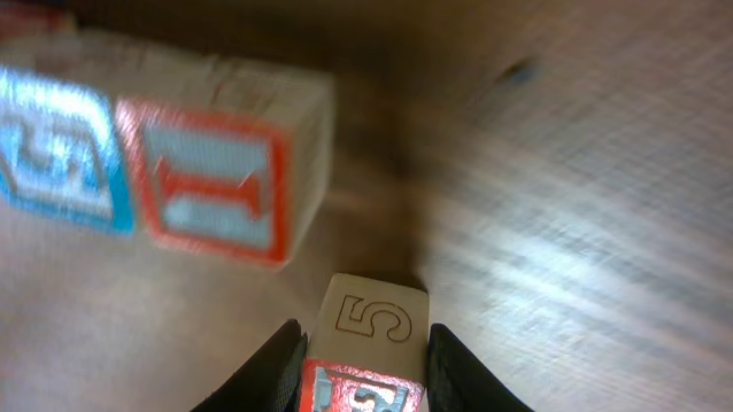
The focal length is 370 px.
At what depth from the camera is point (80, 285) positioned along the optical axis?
0.14m

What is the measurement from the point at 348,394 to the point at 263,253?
0.138 feet

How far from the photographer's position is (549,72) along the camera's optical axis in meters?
0.07

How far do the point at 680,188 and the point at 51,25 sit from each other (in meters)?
0.14

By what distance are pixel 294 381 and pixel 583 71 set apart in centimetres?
8.9

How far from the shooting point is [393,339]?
9.2 centimetres

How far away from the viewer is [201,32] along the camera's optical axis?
0.265ft

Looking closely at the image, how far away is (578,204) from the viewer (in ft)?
0.29

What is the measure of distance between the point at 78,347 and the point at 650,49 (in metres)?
0.23

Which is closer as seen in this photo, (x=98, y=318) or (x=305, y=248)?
(x=305, y=248)

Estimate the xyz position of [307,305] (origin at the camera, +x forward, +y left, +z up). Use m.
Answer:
(0.124, 0.020, -0.033)

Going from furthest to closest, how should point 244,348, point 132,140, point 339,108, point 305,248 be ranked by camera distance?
point 244,348, point 305,248, point 339,108, point 132,140

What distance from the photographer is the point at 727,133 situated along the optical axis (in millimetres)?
74

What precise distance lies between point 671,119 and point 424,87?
50 millimetres

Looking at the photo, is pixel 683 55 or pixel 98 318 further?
pixel 98 318

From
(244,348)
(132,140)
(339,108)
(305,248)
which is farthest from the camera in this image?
(244,348)

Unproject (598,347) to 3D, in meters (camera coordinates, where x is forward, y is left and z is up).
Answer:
(0.112, -0.070, -0.042)

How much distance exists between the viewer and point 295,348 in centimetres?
8.4

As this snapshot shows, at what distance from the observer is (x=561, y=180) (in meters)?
0.09

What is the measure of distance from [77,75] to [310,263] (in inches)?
2.83

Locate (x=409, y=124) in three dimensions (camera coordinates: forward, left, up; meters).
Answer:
(0.084, -0.010, 0.018)

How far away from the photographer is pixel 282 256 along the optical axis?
0.235ft
